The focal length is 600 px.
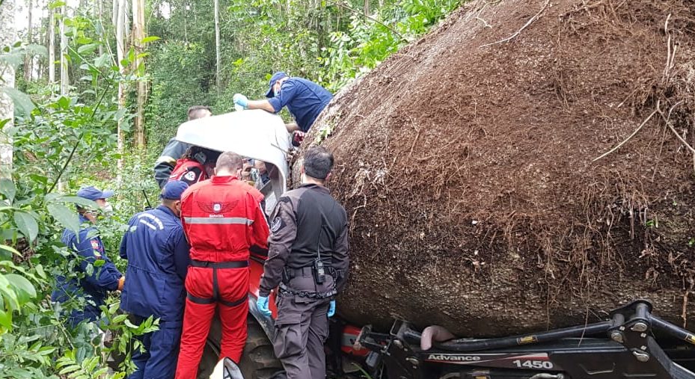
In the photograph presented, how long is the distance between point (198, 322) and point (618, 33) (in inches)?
140

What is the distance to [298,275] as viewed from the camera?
13.4 feet

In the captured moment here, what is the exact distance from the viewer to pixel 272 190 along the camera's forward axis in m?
5.23

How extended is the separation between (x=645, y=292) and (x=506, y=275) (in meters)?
0.72

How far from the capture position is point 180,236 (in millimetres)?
4858

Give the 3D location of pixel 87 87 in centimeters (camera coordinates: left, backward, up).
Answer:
(170, -405, 67)

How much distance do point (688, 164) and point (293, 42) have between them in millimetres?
11502

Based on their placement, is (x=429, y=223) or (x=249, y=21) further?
(x=249, y=21)

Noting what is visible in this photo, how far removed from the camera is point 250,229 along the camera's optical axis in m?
4.60

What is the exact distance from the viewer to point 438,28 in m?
5.05

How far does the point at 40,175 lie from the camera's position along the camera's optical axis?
10.2 feet

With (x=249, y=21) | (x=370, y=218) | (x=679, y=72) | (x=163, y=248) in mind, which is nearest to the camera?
(x=679, y=72)

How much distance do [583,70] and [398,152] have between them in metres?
1.23

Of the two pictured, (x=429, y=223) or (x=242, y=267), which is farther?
(x=242, y=267)

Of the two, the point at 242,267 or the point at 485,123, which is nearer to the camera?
the point at 485,123

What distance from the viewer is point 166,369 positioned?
4.72m

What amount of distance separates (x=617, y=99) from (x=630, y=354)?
143 cm

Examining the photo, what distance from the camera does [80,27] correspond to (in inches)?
126

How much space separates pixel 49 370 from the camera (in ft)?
10.7

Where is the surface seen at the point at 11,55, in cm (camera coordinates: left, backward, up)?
(130, -240, 52)

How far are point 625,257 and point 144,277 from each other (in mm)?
3481

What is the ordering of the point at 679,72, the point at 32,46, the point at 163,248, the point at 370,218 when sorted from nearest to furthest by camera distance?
the point at 32,46 < the point at 679,72 < the point at 370,218 < the point at 163,248

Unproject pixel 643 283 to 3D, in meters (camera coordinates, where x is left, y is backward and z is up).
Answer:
(-1.57, -3.13, -0.50)
